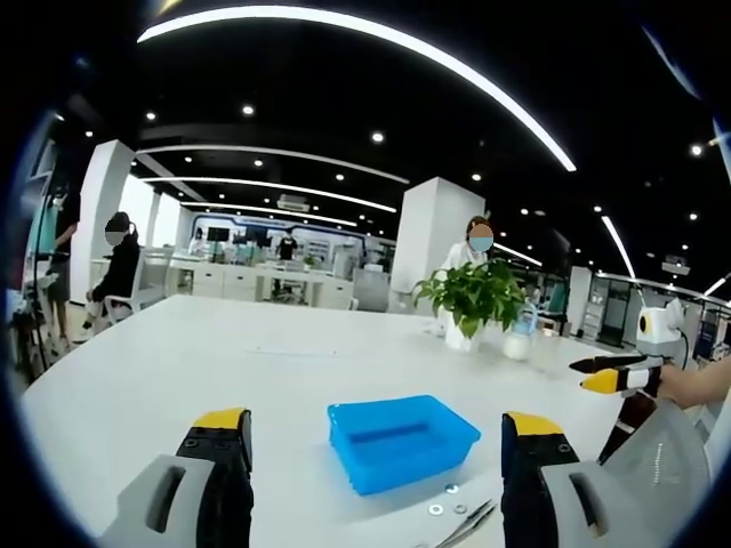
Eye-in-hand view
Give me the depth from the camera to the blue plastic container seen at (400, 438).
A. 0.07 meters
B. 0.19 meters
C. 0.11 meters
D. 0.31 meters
D
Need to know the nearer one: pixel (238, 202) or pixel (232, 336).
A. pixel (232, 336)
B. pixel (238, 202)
A
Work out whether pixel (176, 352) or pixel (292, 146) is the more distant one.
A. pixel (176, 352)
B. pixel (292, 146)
B
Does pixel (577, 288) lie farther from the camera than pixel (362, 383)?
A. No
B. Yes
B
